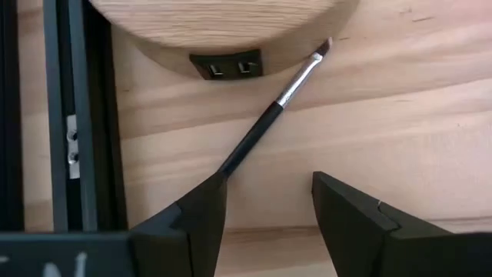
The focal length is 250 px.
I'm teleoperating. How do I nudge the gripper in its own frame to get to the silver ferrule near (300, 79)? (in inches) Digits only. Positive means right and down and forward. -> 0.5, -1.7, 0.8
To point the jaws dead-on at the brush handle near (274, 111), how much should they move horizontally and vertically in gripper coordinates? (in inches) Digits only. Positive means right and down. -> 0.1, -1.1
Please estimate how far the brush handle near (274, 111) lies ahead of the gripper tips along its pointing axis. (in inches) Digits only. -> 0.6
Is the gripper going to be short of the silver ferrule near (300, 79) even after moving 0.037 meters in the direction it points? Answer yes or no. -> no
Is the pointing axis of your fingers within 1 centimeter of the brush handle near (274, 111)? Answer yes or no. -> no
